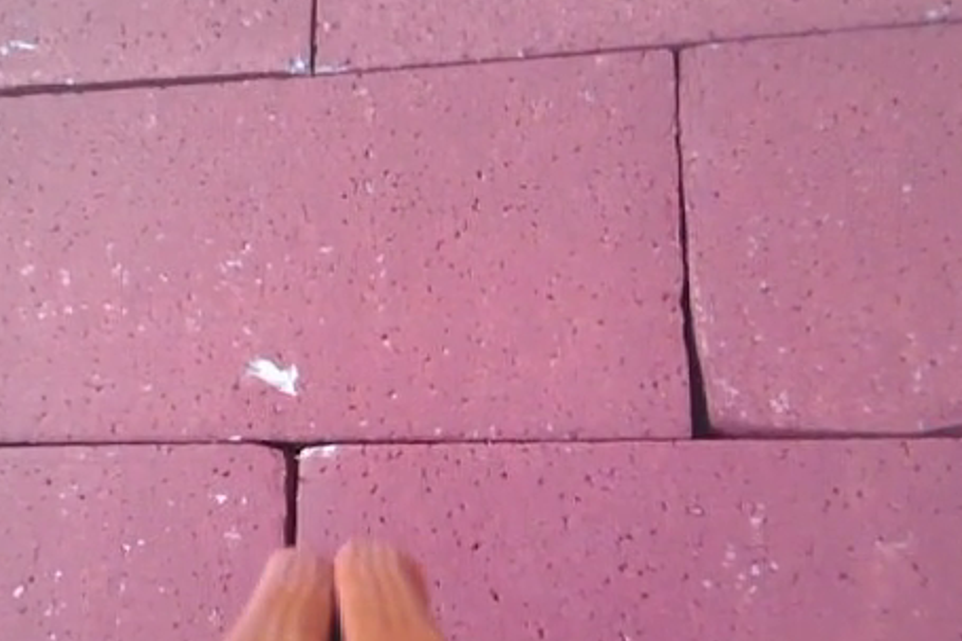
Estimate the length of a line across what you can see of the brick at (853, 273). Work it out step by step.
Real size ≈ 11.4 cm
Edge pixels: (853, 37), (853, 430)
Size in the image = 430 − 37 = 393 px
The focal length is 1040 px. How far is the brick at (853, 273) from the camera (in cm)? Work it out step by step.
Depth = focal length × real size / size in the image = 1040 × 11.4 / 393 = 30.2 cm
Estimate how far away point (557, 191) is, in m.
0.310
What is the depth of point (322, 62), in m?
0.335
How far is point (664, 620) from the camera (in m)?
0.274
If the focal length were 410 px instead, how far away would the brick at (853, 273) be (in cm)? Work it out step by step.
Depth = focal length × real size / size in the image = 410 × 11.4 / 393 = 11.9 cm
